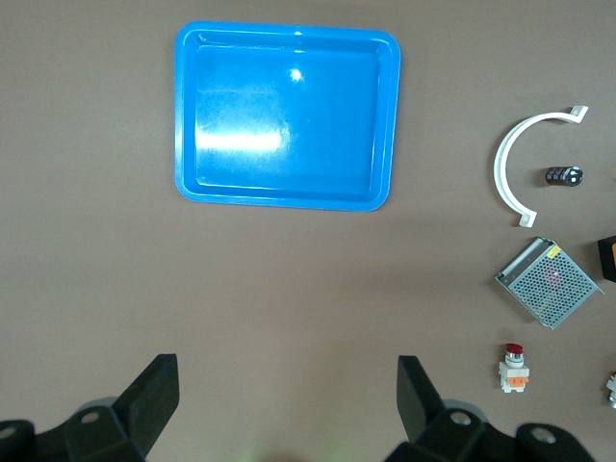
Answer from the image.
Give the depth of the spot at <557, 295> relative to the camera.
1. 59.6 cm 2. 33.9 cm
1
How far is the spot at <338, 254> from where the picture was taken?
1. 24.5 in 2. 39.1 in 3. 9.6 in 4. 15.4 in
1
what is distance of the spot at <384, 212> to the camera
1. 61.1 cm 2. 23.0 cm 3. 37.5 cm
1
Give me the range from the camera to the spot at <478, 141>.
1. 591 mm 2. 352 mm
1
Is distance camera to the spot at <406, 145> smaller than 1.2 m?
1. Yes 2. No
1
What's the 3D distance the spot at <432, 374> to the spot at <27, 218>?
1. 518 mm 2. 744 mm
2
